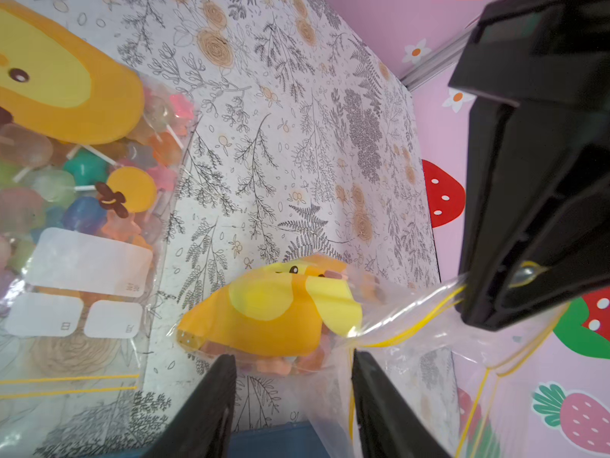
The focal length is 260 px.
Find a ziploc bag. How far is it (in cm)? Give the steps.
Pixel: (59, 142)
Opposite edges: (64, 28), (64, 394)
Apparent size = 394 - 28 = 366 px
Real size: about 20.0 cm
Depth = focal length * real size / apparent size = 260 * 20.0 / 366 = 14.2 cm
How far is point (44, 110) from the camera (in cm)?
14.0
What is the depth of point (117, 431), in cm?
14.9
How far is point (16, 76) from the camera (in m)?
0.135
